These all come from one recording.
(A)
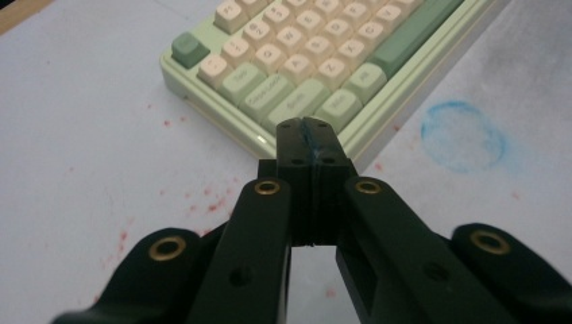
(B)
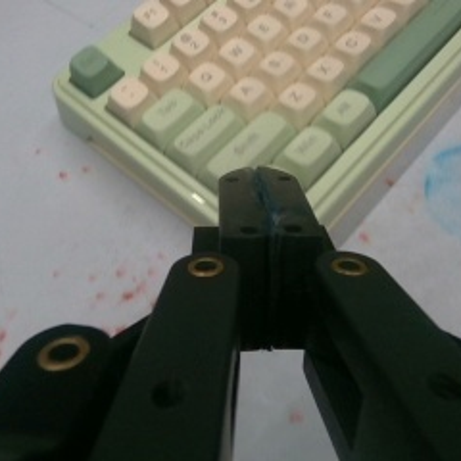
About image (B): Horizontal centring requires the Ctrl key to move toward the right.
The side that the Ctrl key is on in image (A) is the left.
